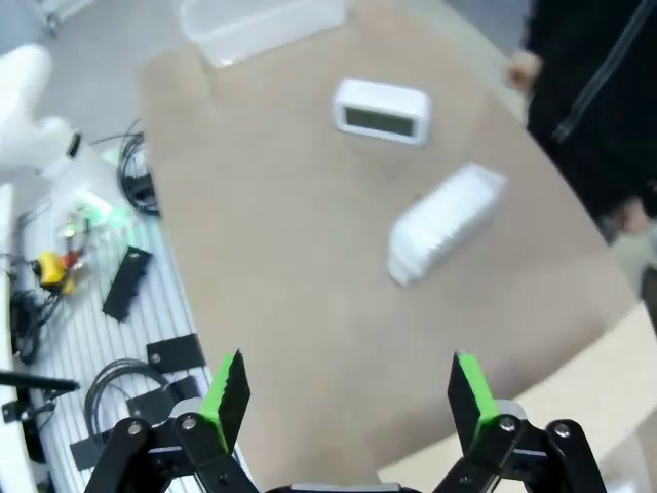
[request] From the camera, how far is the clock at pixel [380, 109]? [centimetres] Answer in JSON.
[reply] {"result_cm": 49.1}
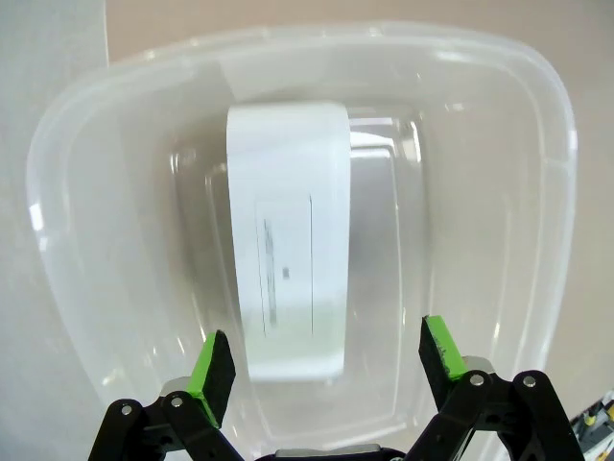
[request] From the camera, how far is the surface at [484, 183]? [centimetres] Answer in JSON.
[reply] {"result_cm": 22.4}
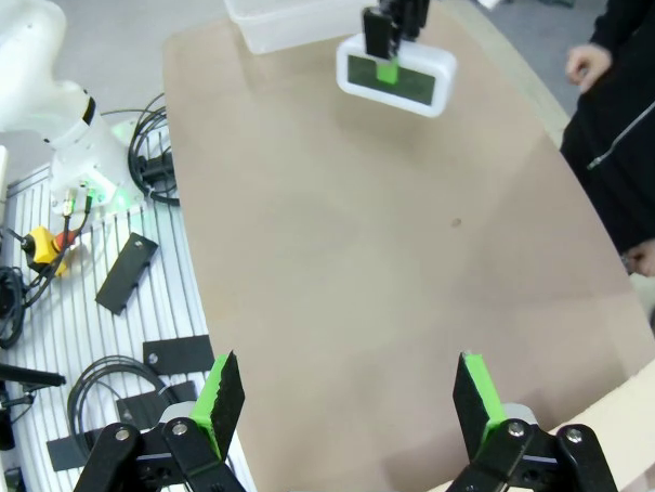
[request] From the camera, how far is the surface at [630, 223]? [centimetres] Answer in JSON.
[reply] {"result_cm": 56.8}
